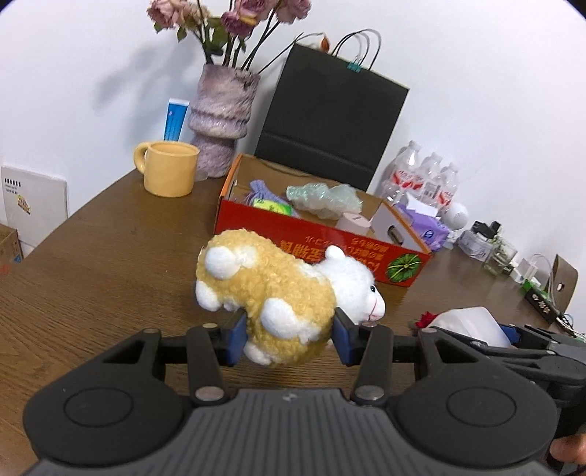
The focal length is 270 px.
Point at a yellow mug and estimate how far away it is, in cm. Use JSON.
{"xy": [167, 164], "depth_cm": 39.8}
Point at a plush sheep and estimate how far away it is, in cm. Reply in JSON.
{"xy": [289, 298], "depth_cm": 13.6}
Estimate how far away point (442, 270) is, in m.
0.56
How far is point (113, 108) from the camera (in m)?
0.55
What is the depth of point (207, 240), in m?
0.36
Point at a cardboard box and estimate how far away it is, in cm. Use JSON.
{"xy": [306, 237], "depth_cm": 35.8}
